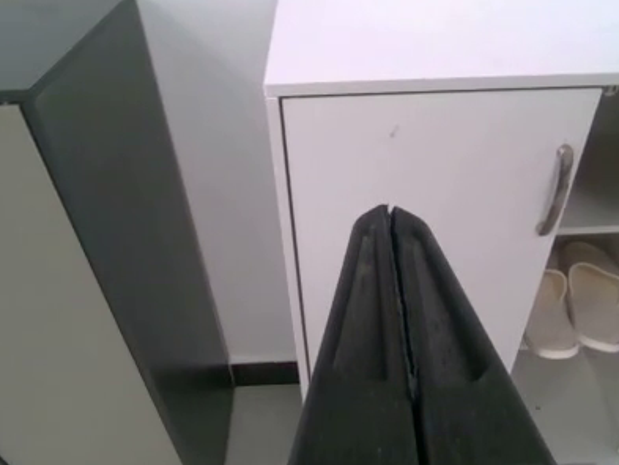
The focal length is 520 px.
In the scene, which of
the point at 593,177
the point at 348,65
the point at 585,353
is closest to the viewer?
the point at 348,65

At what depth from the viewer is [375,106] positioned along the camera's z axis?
0.40 m

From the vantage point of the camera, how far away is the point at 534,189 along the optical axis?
44.6cm

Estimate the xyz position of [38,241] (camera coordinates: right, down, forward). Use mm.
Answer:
(-247, 9, 487)

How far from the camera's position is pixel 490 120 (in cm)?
40.8

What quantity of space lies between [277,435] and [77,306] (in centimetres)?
56.3

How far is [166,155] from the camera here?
696 mm

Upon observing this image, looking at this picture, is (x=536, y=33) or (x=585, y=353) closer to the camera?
(x=536, y=33)

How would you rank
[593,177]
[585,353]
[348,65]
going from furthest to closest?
[585,353]
[593,177]
[348,65]

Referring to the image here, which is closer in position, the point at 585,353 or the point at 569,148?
the point at 569,148

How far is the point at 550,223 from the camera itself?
1.523 feet

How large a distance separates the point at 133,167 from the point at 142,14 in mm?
188

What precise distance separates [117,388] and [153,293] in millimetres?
119

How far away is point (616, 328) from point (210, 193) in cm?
60.4

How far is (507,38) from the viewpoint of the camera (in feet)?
1.45

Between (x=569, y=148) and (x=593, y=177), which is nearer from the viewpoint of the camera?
(x=569, y=148)

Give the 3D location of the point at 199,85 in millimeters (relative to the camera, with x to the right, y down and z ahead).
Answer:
(-140, -188, 674)

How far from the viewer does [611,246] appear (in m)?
0.77

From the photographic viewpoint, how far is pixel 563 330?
0.66 meters

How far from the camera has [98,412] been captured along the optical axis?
655mm

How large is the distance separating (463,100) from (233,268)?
558mm

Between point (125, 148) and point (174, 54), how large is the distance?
15.8 centimetres

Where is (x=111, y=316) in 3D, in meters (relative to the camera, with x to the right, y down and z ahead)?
(-0.205, 0.088, 0.546)
